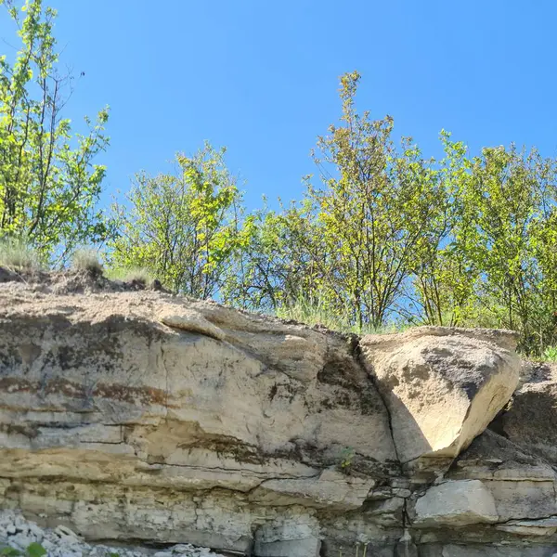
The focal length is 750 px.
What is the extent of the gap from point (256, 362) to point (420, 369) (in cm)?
159

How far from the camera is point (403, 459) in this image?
7352mm

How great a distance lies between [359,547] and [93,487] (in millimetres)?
2609

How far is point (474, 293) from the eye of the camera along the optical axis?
17.8 metres

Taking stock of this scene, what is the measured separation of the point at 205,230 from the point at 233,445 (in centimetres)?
1100

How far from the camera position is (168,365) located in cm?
665

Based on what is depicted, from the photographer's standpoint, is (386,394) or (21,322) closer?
(21,322)

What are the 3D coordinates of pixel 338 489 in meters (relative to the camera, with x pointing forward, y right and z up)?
(7.05, 0.56, -1.98)

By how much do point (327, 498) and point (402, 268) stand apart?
9.51 metres

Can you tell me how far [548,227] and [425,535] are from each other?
496 inches

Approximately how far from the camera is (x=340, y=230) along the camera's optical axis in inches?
611

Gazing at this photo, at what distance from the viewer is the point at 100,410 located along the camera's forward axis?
6328 mm

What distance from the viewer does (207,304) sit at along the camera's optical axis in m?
7.34

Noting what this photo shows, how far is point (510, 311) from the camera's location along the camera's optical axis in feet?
57.1

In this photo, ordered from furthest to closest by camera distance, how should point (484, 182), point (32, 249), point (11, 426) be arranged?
point (484, 182) > point (32, 249) > point (11, 426)

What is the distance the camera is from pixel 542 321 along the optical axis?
17.3 m

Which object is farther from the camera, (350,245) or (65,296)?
(350,245)

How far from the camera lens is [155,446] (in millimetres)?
6543

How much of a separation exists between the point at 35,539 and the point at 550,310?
14.0m

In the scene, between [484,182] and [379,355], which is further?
[484,182]

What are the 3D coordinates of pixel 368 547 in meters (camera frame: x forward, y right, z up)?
(7.23, 0.86, -2.58)

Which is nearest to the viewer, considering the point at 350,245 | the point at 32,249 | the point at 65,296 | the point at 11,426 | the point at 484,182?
the point at 11,426

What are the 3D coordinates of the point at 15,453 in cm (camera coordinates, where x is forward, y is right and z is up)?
(610, -213, -142)
